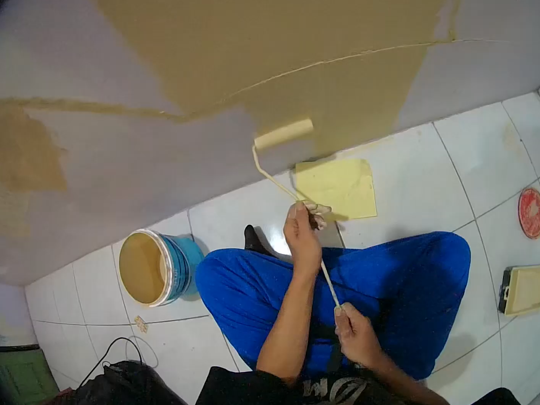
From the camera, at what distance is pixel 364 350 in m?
0.310

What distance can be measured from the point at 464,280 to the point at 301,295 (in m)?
0.373

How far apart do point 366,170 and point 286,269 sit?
33.8 centimetres

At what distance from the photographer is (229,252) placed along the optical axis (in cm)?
44.6

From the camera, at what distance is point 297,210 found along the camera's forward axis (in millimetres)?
409

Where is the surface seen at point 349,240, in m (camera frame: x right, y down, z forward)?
(0.204, 0.101, 0.575)

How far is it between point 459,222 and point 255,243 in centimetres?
57.3

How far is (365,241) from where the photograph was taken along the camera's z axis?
22.12 inches

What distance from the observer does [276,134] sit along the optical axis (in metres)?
0.426

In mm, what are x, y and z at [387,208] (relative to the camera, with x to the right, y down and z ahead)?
(306, 19, 558)

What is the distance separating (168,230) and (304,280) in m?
0.511

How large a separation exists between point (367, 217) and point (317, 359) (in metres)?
0.371

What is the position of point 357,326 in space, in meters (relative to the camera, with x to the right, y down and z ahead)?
(0.138, 0.211, 0.334)

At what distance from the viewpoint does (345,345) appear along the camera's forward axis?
12.82 inches

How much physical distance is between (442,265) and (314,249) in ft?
0.994

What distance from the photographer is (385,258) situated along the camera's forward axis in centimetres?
45.7

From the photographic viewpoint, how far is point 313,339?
420 millimetres

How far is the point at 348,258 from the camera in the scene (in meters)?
0.499
